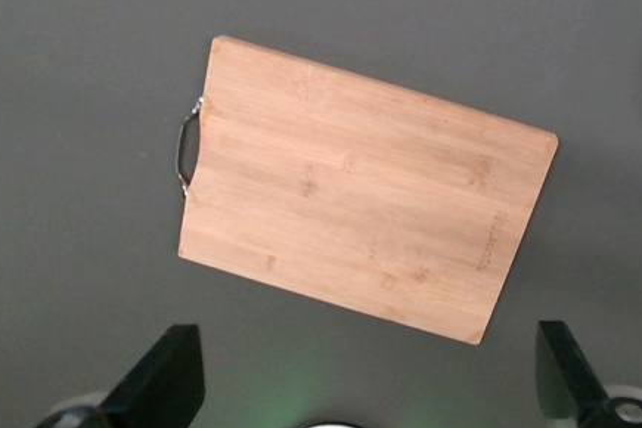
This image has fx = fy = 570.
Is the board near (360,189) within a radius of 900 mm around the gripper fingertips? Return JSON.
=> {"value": true}
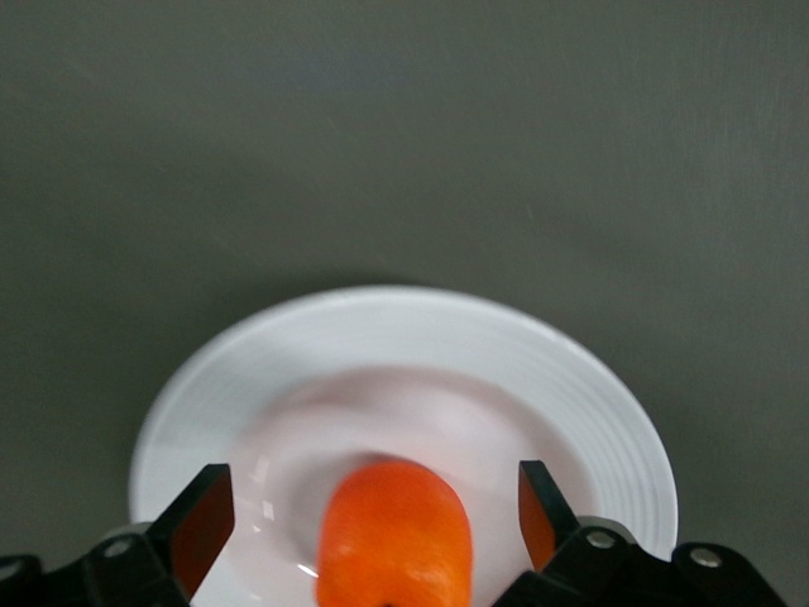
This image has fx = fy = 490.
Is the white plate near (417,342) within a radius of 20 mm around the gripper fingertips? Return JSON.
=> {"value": false}
